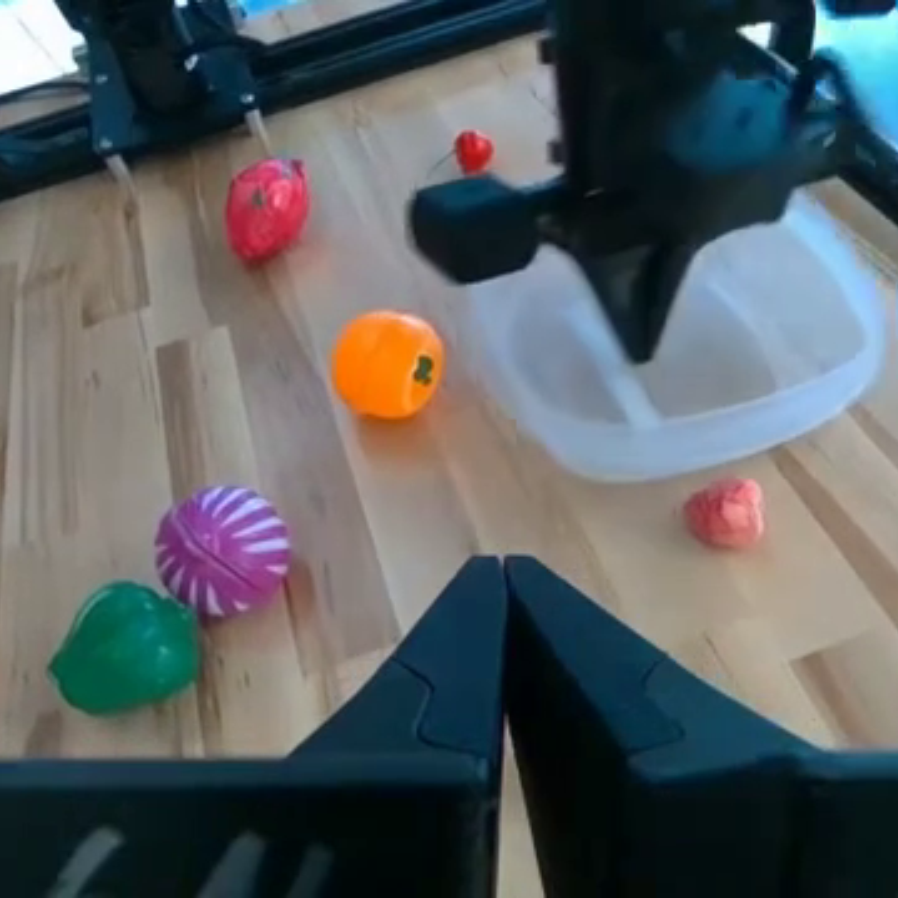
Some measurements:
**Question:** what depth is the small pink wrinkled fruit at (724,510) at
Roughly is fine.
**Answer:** 0.33 metres

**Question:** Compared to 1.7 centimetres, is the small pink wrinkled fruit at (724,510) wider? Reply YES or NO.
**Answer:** YES

